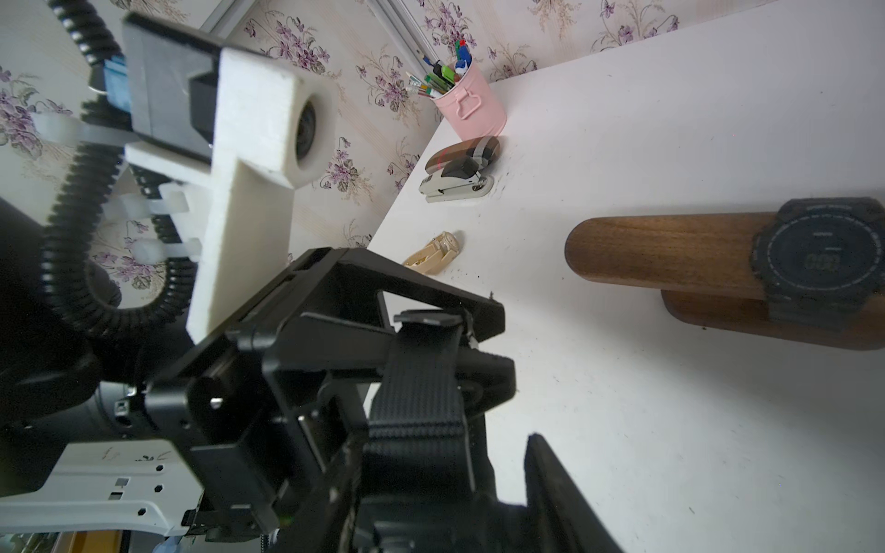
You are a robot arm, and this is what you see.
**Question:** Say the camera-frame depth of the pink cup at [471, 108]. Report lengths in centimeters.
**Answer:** Its depth is about 52.0 cm.

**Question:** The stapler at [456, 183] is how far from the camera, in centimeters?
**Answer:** 52.8 cm or so.

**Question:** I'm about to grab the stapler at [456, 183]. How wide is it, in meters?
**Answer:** Something like 0.068 m.

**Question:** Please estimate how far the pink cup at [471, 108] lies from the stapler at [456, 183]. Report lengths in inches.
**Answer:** ~4.6 in

